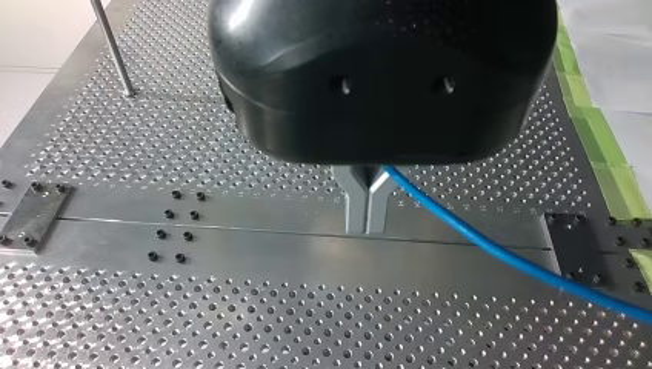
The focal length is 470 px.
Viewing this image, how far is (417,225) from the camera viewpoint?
55.5 cm

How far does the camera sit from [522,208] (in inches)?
22.67

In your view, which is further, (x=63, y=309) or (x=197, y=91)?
(x=197, y=91)

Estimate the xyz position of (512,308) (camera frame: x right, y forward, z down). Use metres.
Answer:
(0.188, 0.487, 0.113)

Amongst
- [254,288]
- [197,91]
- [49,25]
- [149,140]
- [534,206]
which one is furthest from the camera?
[49,25]

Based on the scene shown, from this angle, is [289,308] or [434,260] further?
[434,260]

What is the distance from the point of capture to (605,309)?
488mm

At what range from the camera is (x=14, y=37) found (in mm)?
1679

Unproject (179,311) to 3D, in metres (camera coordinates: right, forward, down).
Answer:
(-0.155, 0.477, 0.114)

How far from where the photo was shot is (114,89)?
2.327 ft

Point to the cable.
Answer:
(498, 251)

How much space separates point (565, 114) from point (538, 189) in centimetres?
17.1

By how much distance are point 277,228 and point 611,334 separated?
1.205ft

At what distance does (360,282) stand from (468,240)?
0.139m

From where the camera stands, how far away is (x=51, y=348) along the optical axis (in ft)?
1.468

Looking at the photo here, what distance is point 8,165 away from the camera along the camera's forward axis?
23.72 inches

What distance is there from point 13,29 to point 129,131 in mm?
1412

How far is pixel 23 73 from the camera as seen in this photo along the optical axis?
1773mm
